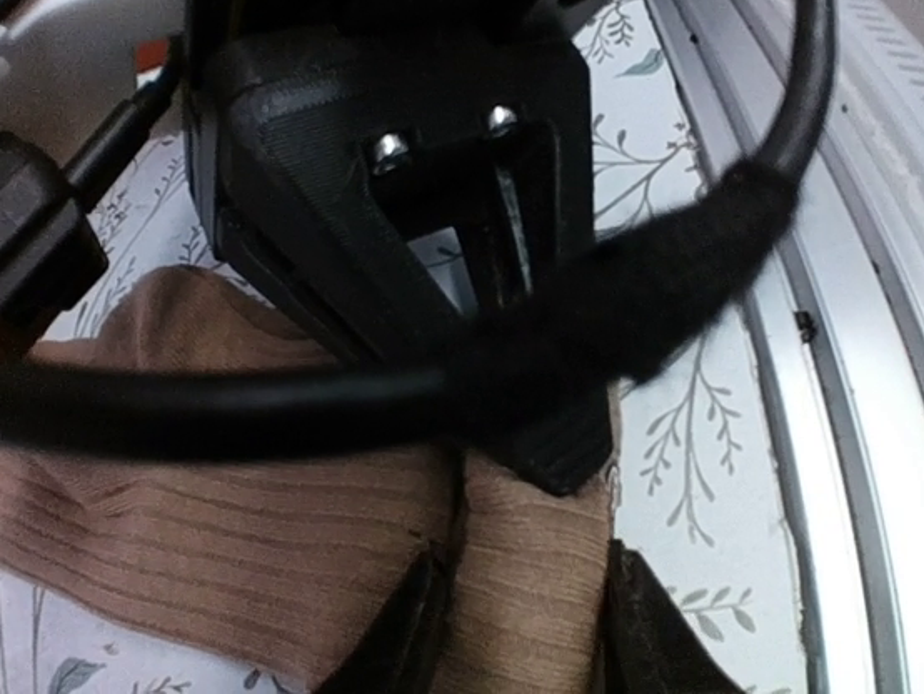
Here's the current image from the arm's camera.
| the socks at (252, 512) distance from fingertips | 6 centimetres |
